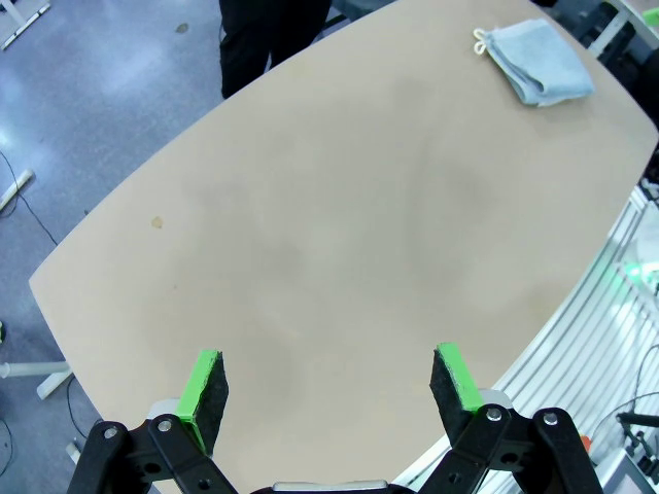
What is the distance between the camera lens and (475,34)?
1.993 feet

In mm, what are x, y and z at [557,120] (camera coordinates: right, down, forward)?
(427, -248, 574)

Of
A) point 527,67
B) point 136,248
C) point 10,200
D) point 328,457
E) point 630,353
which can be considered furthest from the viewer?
point 10,200

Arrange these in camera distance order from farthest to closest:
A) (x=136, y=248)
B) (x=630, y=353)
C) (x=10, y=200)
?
(x=10, y=200) → (x=630, y=353) → (x=136, y=248)

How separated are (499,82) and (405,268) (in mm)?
401

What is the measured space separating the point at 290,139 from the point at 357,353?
0.326m

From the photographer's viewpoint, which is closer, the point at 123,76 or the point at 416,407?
the point at 416,407

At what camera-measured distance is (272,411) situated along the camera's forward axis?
0.460 metres

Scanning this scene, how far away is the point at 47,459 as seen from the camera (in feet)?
3.832

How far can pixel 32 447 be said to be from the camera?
1.174 metres

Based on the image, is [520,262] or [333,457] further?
[520,262]

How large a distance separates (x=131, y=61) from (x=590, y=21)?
2.830 metres

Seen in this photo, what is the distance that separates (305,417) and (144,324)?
0.846 ft

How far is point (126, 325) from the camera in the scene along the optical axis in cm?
47.9

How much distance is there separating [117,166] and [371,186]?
1.428 metres

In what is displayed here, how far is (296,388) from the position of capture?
468mm

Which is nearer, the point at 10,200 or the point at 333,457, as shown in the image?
the point at 333,457

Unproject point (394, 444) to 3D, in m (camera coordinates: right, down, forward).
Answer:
(0.090, 0.255, 0.452)

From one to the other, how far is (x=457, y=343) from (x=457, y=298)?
0.203 ft

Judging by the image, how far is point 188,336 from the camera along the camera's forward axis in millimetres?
479

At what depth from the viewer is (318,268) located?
0.504 metres

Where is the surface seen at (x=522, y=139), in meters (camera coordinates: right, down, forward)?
(0.333, -0.196, 0.560)

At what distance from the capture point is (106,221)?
0.513 meters
